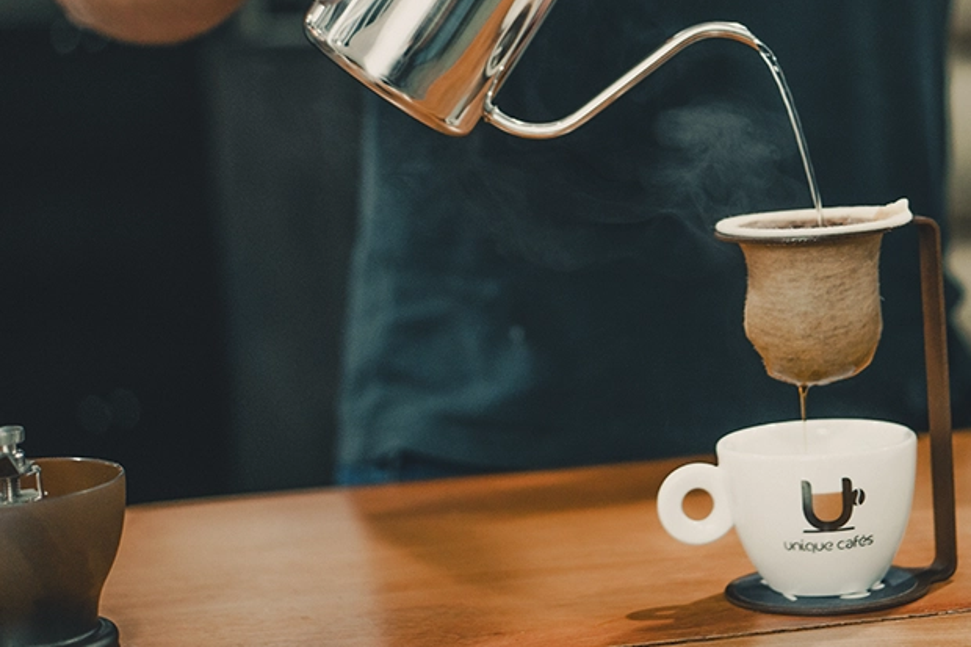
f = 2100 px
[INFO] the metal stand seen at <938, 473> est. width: 0.106m
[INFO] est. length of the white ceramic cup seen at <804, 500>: 0.111m
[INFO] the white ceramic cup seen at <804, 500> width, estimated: 0.075m
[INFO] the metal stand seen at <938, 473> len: 0.181m
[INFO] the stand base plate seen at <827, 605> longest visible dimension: 0.088m
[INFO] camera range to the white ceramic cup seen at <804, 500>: 0.906m
